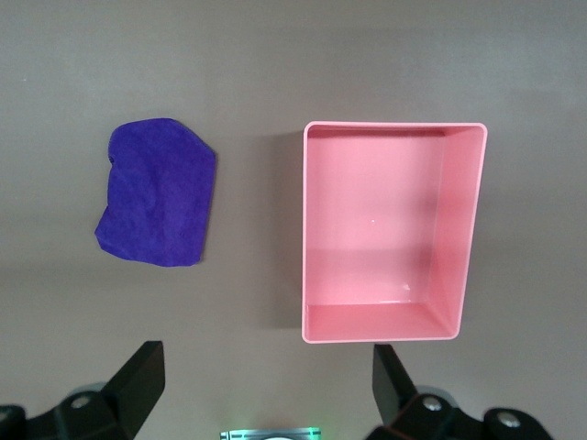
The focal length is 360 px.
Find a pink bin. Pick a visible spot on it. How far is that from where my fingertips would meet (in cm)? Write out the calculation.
Where the fingertips would meet: pixel (272, 350), depth ≈ 16.4 cm
Pink bin: pixel (392, 188), depth ≈ 57.5 cm
Ahead = object depth - fingertip depth = 57.5 - 16.4 = 41.1 cm
Right of the fingertips ≈ 16.7 cm
Down from the fingertips ≈ -11.3 cm
Total distance = sqrt(ahead^2 + right^2 + down^2) = sqrt(41.1^2 + 16.7^2 + (-11.3)^2) = 45.8 cm
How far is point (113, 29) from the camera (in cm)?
50.2
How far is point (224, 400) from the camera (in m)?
0.68
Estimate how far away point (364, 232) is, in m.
0.59
